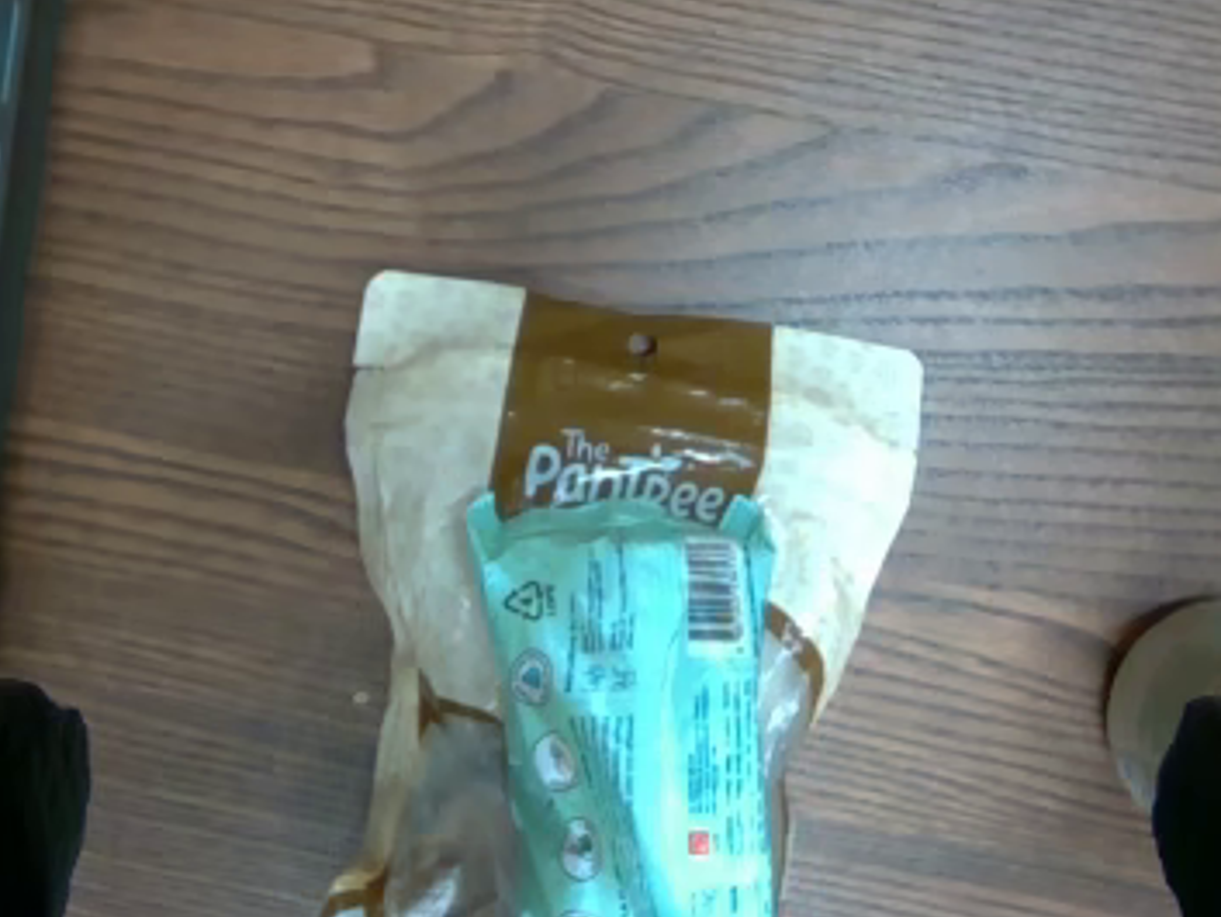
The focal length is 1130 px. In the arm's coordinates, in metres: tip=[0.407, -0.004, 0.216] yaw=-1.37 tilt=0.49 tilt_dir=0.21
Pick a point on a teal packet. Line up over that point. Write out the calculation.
Teal packet: pixel (624, 589)
Going straight down, the gripper lands at: (608, 517)
Offset right in the picture ≈ 0.004 m
Offset up in the picture ≈ -0.016 m
Picture right, in the arm's axes = (cos(yaw), sin(yaw)) = (cos(-1.37), sin(-1.37)) = (0.199, -0.980)
Picture up, in the arm's axes = (-sin(yaw), cos(yaw)) = (0.980, 0.199)
Move = offset right × picture right + offset up × picture up = 0.004 × (0.199, -0.980) + (-0.016) × (0.980, 0.199) = (-0.015, -0.007) m
Goal = tip + move = (0.407, -0.004) + (-0.015, -0.007) = (0.392, -0.011) m
Length of the move = √((-0.015)² + (-0.007)²) = 0.017 m
Lined up before the move (within 0.02 m)? 0.017 < 0.02, so yes
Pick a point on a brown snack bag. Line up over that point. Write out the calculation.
Brown snack bag: pixel (541, 399)
Going straight down, the gripper lands at: (608, 517)
Offset right in the picture ≈ -0.018 m
Offset up in the picture ≈ 0.028 m
Picture right, in the arm's axes = (cos(yaw), sin(yaw)) = (cos(-1.37), sin(-1.37)) = (0.199, -0.980)
Picture up, in the arm's axes = (-sin(yaw), cos(yaw)) = (0.980, 0.199)
Move = offset right × picture right + offset up × picture up = -0.018 × (0.199, -0.980) + 0.028 × (0.980, 0.199) = (0.024, 0.023) m
Goal = tip + move = (0.407, -0.004) + (0.024, 0.023) = (0.431, 0.019) m
Length of the move = √(0.024² + 0.023²) = 0.033 m
Lined up before the move (within 0.02 m)? 0.033 ≥ 0.02, so no
